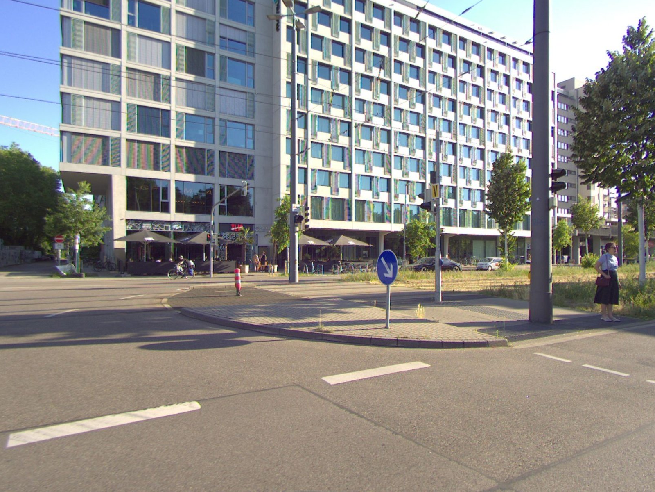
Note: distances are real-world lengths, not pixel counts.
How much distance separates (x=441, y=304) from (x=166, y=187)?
33.0 m

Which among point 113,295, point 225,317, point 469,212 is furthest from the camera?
point 469,212

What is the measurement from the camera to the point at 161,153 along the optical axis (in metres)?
36.9

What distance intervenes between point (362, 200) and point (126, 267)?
26729 millimetres

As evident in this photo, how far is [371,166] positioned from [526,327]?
135ft

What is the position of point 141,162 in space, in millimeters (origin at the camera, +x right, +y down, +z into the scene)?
(-16982, -7264, 36093)

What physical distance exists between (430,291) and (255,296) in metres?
5.69

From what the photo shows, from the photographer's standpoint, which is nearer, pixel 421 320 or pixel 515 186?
pixel 421 320

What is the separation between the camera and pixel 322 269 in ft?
125

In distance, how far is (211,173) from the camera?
39.3m

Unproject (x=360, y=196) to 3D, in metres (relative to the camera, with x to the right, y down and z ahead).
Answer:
(3.75, -5.48, 46.68)

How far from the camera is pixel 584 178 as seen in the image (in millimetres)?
13514

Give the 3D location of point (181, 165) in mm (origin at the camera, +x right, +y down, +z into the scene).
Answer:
(-13934, -7351, 37982)

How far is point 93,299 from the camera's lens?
10.8 metres

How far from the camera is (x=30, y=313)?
831 centimetres

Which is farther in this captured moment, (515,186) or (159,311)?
(515,186)

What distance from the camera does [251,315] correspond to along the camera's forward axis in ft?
24.7

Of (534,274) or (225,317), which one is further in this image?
(534,274)

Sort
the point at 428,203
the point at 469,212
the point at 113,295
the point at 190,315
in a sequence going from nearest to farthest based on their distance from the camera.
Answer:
the point at 190,315 < the point at 428,203 < the point at 113,295 < the point at 469,212

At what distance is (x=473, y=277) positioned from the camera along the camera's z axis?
21207mm

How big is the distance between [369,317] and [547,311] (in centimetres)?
384

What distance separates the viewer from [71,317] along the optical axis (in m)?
7.71

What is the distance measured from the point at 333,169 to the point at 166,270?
21.1m
